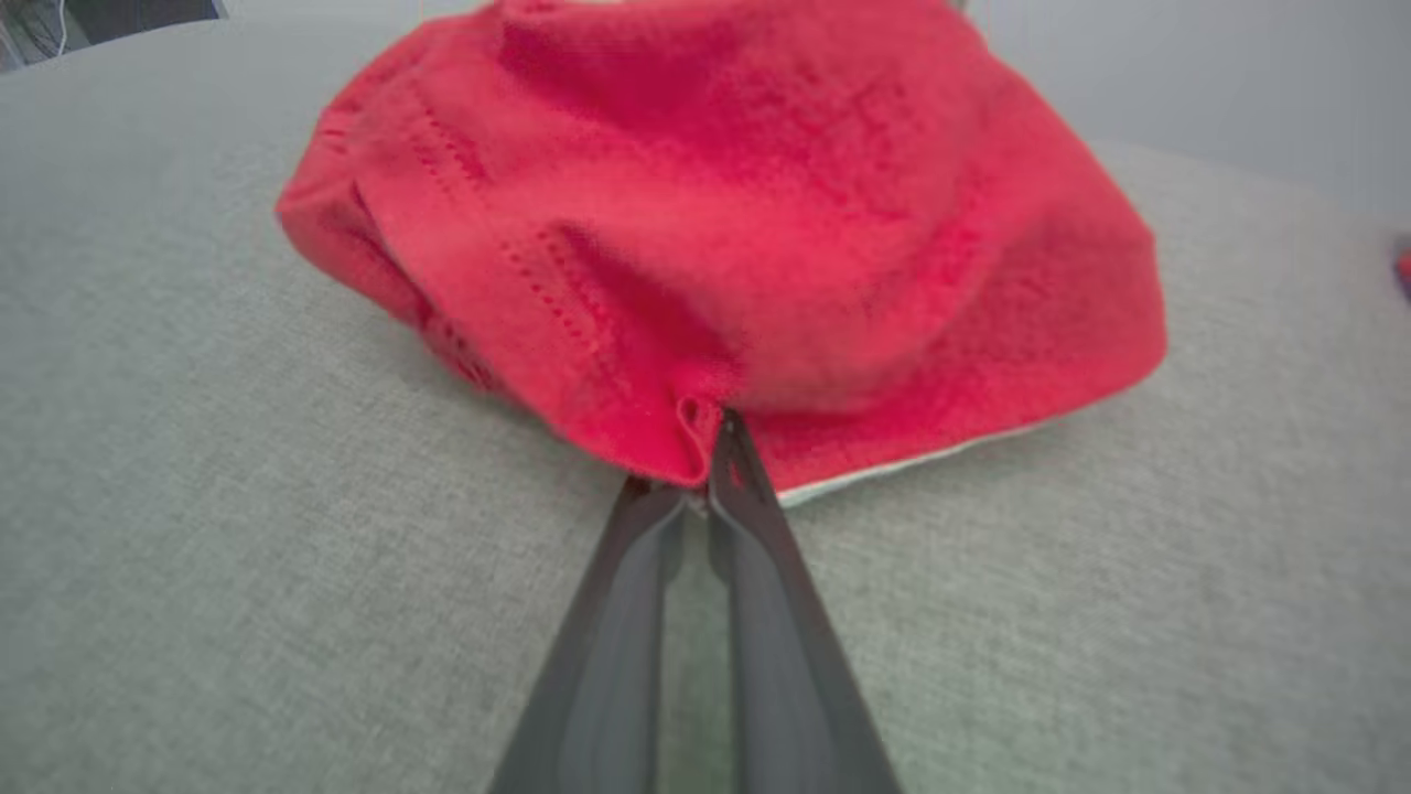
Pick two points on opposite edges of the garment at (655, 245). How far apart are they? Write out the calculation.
True size ≈ 16.2 cm
Edge pixels: (295, 245), (1152, 245)
Size in pixels = 1152 - 295 = 857 px
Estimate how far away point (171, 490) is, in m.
0.115
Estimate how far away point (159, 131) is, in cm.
22.9
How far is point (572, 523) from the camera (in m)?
0.110
